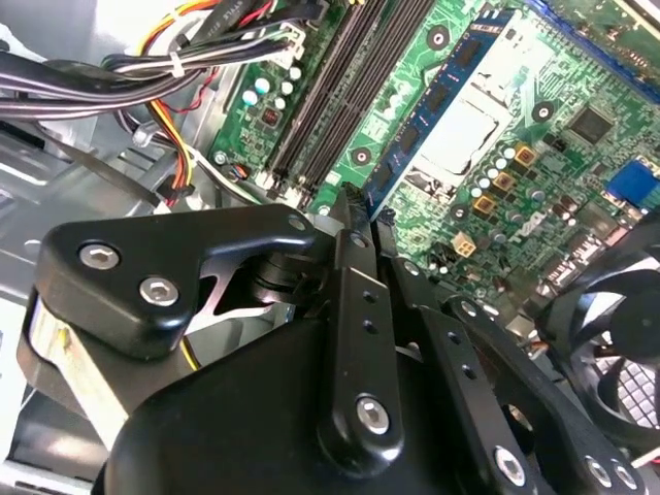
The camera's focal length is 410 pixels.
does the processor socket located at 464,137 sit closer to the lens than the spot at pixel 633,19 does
no

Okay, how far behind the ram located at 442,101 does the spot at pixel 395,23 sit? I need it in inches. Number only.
2.4

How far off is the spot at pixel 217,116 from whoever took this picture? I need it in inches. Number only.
9.5

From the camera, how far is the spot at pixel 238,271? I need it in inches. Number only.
4.3

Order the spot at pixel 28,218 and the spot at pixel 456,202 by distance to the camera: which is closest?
spot at pixel 28,218

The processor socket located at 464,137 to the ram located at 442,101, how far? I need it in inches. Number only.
3.8

